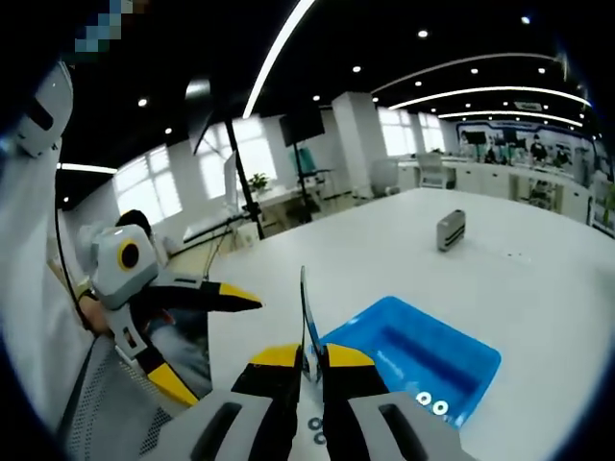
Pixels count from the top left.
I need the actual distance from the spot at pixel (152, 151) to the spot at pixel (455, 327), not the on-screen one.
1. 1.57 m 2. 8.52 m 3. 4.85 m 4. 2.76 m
3.
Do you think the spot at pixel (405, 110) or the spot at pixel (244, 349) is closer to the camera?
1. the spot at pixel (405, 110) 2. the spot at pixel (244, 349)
2.
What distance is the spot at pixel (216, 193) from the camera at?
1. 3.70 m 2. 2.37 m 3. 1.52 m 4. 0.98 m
1.
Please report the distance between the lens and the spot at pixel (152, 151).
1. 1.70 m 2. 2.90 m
2.
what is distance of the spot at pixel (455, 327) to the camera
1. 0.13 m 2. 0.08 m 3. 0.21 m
3.
